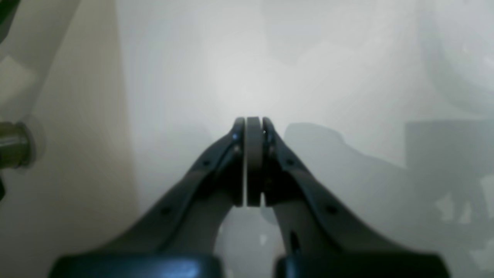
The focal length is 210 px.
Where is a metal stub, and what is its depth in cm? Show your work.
Pixel: (11, 144)
Edges: (16, 122), (16, 167)
Apparent size = 167 - 122 = 45 px
Actual size ≈ 5.7 cm
Distance from the camera = focal length * actual size / apparent size = 210 * 5.7 / 45 = 26.6 cm
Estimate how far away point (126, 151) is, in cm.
20.7
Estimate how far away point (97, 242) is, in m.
0.25
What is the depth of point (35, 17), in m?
0.23
